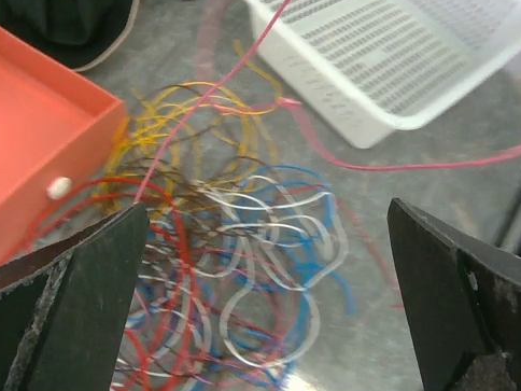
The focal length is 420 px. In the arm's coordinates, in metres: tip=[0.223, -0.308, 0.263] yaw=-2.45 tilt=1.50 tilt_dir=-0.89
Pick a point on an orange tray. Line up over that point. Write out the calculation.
Orange tray: at (13, 123)
Going straight down, the gripper lands at: (218, 352)
Offset right in the picture ≈ -0.224 m
Offset up in the picture ≈ 0.204 m
Picture right, in the arm's axes = (cos(yaw), sin(yaw)) = (cos(-2.45), sin(-2.45)) = (-0.770, -0.638)
Picture up, in the arm's axes = (-sin(yaw), cos(yaw)) = (0.638, -0.770)
Move = offset right * picture right + offset up * picture up = -0.224 * (-0.770, -0.638) + 0.204 * (0.638, -0.770) = (0.303, -0.014) m
Goal = tip + move = (0.223, -0.308) + (0.303, -0.014) = (0.526, -0.322) m
Length of the move = sqrt(0.303^2 + (-0.014)^2) = 0.303 m
Lined up before moving (within 0.02 m)? 0.303 >= 0.02, so no
